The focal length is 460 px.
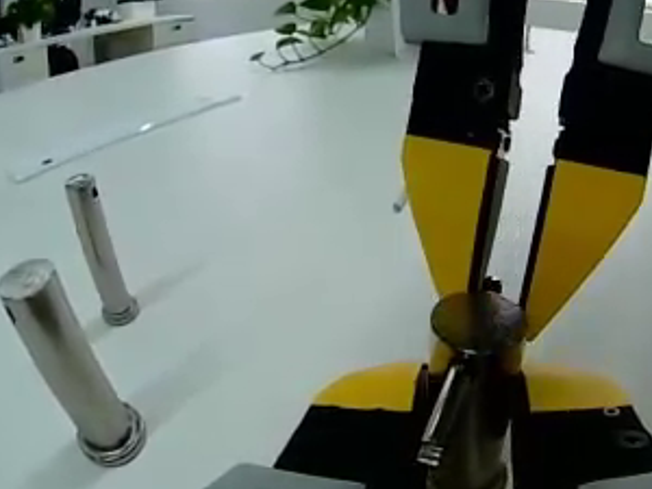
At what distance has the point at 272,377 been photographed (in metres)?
0.164

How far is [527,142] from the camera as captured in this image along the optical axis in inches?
14.12

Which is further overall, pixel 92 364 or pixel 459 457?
pixel 92 364

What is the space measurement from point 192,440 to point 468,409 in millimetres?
96

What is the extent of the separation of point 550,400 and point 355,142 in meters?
0.319

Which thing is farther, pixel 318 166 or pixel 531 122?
pixel 531 122

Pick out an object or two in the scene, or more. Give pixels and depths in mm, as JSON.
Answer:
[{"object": "table", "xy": [279, 198], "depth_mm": 289}, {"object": "metal pin", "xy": [470, 448], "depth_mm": 95}]

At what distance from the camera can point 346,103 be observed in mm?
491

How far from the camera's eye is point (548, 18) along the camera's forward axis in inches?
75.93

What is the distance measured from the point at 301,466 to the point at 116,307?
142 millimetres

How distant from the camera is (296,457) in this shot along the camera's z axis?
0.079 metres

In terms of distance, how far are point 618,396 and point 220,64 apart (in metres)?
0.816

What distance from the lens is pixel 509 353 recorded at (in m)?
0.084

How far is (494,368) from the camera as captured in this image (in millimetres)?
84

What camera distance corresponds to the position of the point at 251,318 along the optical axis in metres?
0.193

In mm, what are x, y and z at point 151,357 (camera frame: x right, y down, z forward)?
(-72, 46, 173)

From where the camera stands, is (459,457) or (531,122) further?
(531,122)

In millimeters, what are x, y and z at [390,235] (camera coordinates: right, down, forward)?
(34, -5, 244)
